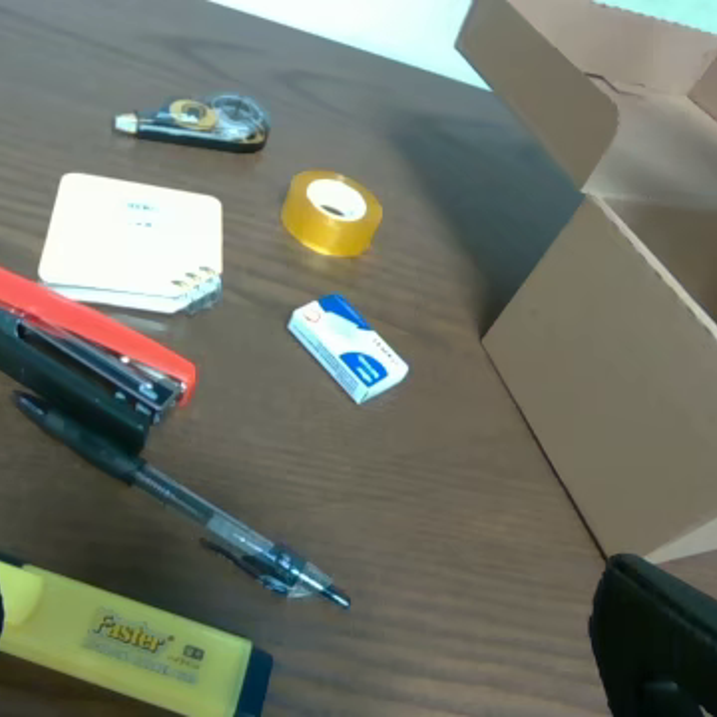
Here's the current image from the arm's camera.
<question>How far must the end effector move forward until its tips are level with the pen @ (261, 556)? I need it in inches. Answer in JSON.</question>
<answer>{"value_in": 4}</answer>
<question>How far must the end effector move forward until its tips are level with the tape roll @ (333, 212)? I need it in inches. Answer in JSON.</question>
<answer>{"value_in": 11}</answer>
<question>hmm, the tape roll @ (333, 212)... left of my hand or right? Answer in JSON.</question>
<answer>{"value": "right"}</answer>
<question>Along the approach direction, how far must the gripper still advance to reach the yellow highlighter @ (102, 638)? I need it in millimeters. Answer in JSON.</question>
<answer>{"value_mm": 63}</answer>
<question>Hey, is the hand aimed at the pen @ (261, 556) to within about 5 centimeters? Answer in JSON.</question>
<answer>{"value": false}</answer>
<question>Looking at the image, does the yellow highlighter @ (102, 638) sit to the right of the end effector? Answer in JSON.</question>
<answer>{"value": false}</answer>
